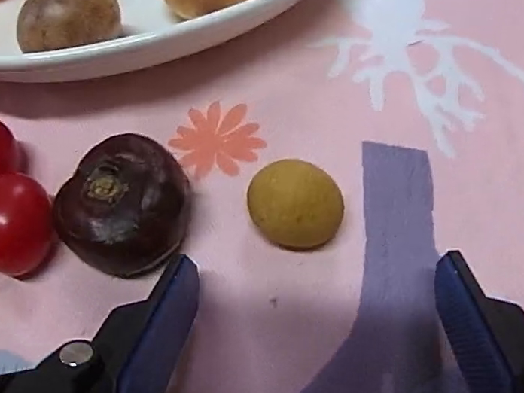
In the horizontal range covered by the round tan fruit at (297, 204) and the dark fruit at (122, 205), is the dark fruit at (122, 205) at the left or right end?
left
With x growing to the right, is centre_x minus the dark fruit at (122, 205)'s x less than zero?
no
